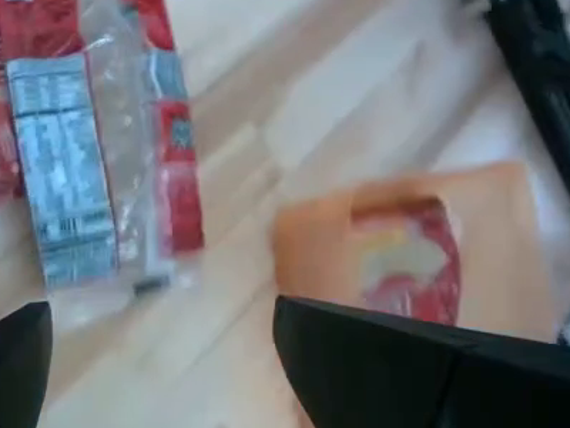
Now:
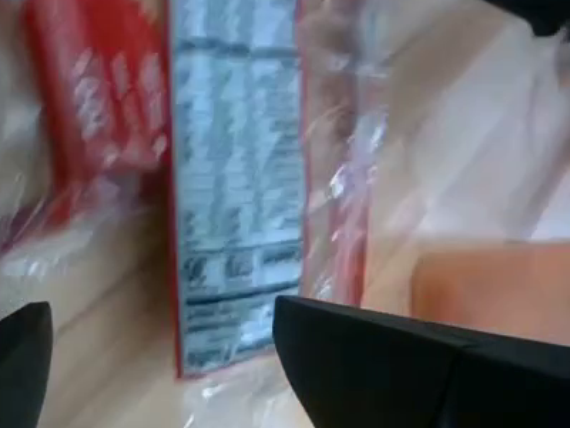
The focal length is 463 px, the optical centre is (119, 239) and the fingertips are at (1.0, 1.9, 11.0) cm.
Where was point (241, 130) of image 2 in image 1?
[58, 153]
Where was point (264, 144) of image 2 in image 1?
[75, 158]
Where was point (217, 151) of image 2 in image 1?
[45, 167]
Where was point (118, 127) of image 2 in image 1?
out of view
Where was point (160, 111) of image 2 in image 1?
[10, 151]
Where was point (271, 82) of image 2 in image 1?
[76, 123]
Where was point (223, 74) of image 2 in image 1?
[42, 126]
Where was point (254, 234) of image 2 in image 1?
[75, 207]
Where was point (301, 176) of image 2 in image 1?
[102, 171]
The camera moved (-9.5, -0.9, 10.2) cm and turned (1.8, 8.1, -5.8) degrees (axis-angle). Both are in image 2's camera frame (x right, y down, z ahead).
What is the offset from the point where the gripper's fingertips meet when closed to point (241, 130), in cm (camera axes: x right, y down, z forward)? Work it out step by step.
Same point in image 1: (58, 153)
Lens distortion: small
With the camera's turn undone = (58, 153) rotated by (-1.8, -8.1, 5.8) degrees = (-1, 157)
Disparity in x = -1 - 241 = -242 px
Pixels from centre = -1 - 119 = -120 px
Depth = (focal length * move right - pixels from centre * move ahead) / disparity = (463 * (-9.5) - (-120) * 10.2) / (-242) = (-4398.5 - (-1224)) / (-242) = -3174.5 / (-242) = 13.1 cm
Right of the camera = (x - centre x) * depth / focal length = (241 - 119) * 13.1 / 463 = 3.5 cm
Down from the camera = (y - centre y) * depth / focal length = (130 - 239) * 13.1 / 463 = -3.1 cm
Offset = (right, down, depth) - fingertips = (3.5, -3.1, 13.1) - (1.0, 1.9, 11.0) = (2.5, -5.0, 2.1) cm
If I closed now, would that point be between the fingertips? no
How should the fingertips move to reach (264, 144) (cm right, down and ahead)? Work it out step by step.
Same point in image 1: (75, 158)
Lens distortion: small
With the camera's turn undone = (75, 158) rotated by (-1.8, -8.1, 5.8) degrees = (16, 164)
Disparity in x = 16 - 264 = -248 px
Pixels from centre = 16 - 119 = -103 px
Depth = (focal length * move right - pixels from centre * move ahead) / disparity = (463 * (-9.5) - (-103) * 10.2) / (-248) = (-4398.5 - (-1050.6)) / (-248) = -3347.9 / (-248) = 13.5 cm
Right of the camera = (x - centre x) * depth / focal length = (264 - 119) * 13.5 / 463 = 4.2 cm
Down from the camera = (y - centre y) * depth / focal length = (144 - 239) * 13.5 / 463 = -2.8 cm
Offset = (right, down, depth) - fingertips = (4.2, -2.8, 13.5) - (1.0, 1.9, 11.0) = (3.2, -4.7, 2.5) cm
If I closed now, would that point be between the fingertips? no
